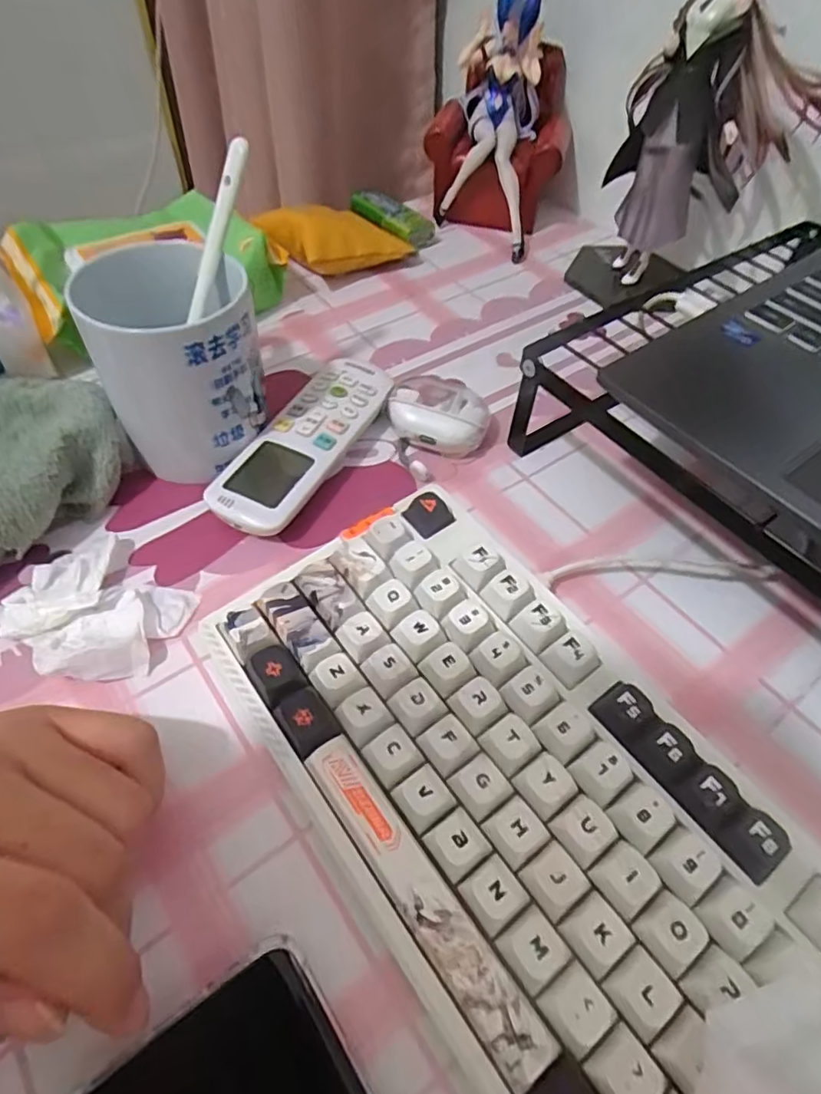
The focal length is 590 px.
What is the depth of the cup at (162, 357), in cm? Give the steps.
Opposite edges: (173, 241), (173, 483)
Actual span across the line of sight ≈ 12.8 cm
Span in the image = 483 - 241 = 242 px
Distance = focal length * actual span / span in the image = 590 * 12.8 / 242 = 31.2 cm
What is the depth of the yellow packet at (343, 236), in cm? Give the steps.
Opposite edges: (252, 223), (415, 250)
Actual span across the line of sight ≈ 12.7 cm
Span in the image = sqrt((415 - 252)^2 + (250 - 223)^2) = 165 px
Distance = focal length * actual span / span in the image = 590 * 12.7 / 165 = 45.4 cm
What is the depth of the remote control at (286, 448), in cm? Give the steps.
Opposite edges: (378, 369), (229, 526)
Actual span across the line of sight ≈ 12.4 cm
Span in the image = sqrt((378 - 229)^2 + (526 - 369)^2) = 216 px
Distance = focal length * actual span / span in the image = 590 * 12.4 / 216 = 33.9 cm
